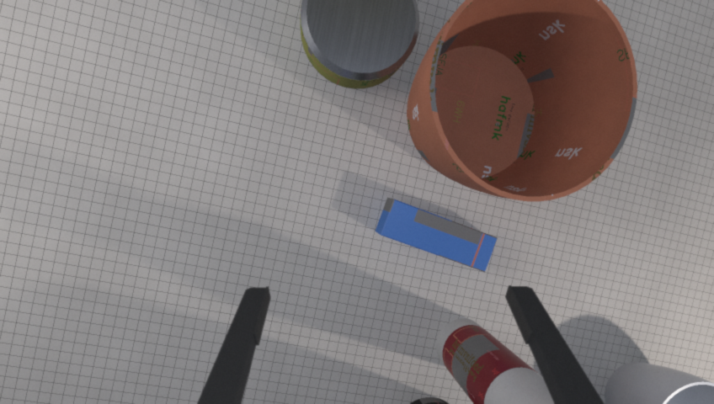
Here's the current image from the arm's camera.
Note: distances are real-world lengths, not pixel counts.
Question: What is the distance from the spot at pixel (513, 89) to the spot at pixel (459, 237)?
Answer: 133 mm

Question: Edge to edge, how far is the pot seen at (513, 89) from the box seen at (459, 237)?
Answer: 29 mm

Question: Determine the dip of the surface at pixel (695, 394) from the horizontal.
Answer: 78°

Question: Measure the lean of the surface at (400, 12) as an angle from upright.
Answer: 90°

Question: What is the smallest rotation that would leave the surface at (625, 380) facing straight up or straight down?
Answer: 73°

